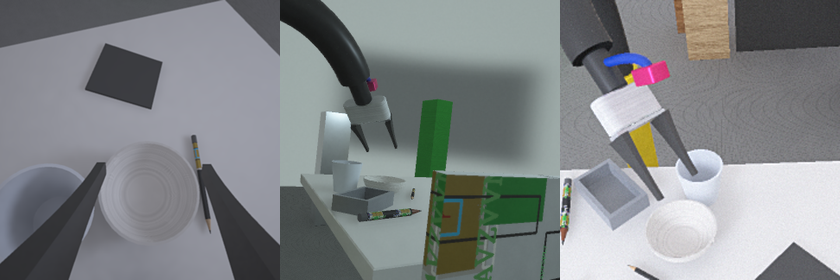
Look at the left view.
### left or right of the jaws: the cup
left

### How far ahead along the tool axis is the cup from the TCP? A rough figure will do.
0.03 m

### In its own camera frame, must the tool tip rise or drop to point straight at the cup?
down

